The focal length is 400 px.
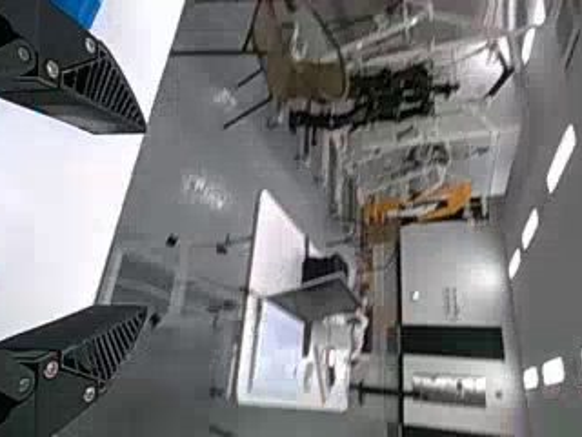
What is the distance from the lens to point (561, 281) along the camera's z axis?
18.355 feet

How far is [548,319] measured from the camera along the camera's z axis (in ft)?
20.89

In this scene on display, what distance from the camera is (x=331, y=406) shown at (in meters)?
1.67

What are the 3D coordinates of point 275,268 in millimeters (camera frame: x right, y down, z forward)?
(-50, 157, 1243)

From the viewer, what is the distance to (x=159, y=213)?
5.935ft

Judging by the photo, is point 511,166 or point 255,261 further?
point 511,166

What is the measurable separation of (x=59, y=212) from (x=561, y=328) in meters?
6.89

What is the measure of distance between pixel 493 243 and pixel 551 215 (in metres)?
3.67

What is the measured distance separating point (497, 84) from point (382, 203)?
3.78 meters

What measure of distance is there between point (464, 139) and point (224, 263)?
16.647 feet

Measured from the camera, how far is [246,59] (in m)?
2.76

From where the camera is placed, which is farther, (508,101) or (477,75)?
(508,101)

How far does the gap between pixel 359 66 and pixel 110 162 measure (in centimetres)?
346.4

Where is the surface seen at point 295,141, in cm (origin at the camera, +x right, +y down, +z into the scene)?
(3.8, -70.7, 361.0)

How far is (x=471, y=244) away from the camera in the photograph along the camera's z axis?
370.94 inches

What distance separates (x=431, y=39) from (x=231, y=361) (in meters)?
4.05

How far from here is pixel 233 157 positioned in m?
2.51

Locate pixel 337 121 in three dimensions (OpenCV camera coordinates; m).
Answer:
(0.390, -0.827, 3.357)

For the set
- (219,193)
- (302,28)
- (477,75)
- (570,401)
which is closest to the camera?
(219,193)

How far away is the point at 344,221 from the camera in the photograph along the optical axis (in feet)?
16.39

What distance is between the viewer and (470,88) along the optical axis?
307.7cm

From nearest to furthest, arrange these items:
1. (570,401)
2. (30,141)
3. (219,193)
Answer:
(30,141), (219,193), (570,401)

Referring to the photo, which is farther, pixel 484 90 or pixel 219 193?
pixel 484 90
